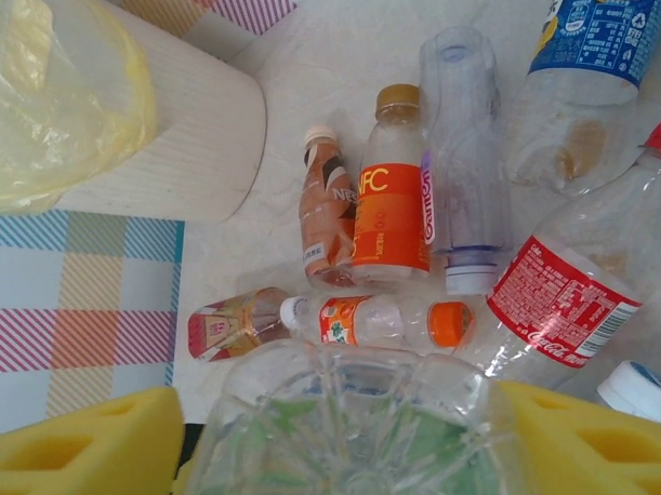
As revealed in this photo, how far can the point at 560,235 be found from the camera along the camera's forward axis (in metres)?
0.219

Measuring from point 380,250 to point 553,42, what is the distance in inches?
6.20

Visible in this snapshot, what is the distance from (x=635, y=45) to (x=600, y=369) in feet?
0.571

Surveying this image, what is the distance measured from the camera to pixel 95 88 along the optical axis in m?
0.348

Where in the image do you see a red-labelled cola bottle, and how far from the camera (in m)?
(562,304), 0.210 m

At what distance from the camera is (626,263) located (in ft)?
0.696

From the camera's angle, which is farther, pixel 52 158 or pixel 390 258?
pixel 52 158

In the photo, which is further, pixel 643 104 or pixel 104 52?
pixel 104 52

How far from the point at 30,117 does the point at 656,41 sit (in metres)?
0.403

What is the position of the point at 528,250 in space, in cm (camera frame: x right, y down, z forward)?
(10.7, 0.1, 22.9)

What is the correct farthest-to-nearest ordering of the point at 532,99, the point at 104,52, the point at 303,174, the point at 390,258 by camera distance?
the point at 303,174
the point at 104,52
the point at 390,258
the point at 532,99

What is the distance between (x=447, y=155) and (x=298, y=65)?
0.300m

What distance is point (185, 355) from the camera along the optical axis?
64.6 cm

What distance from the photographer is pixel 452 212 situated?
0.272 meters

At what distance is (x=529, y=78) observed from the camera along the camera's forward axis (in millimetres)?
241

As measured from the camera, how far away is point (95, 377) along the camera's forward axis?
651mm

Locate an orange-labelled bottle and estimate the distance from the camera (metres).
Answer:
[391,208], 0.303 metres

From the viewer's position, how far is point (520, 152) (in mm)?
239

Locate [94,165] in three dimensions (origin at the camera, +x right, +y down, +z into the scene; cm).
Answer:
(-21.8, -7.6, 38.7)
